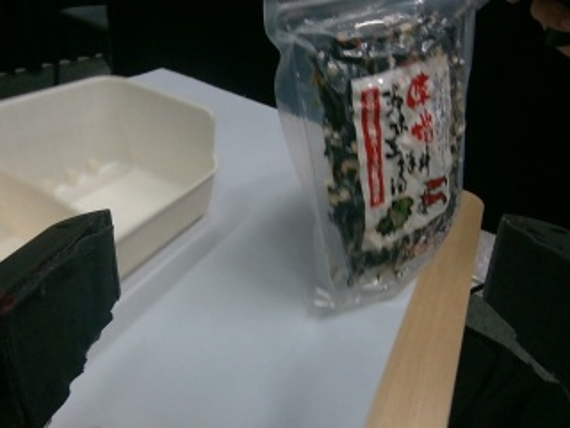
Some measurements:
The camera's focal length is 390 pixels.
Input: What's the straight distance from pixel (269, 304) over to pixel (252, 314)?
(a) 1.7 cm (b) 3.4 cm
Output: (a)
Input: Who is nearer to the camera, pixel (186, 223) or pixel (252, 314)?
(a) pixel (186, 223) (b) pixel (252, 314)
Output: (b)
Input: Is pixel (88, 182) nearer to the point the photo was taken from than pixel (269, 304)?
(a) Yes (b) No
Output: (b)
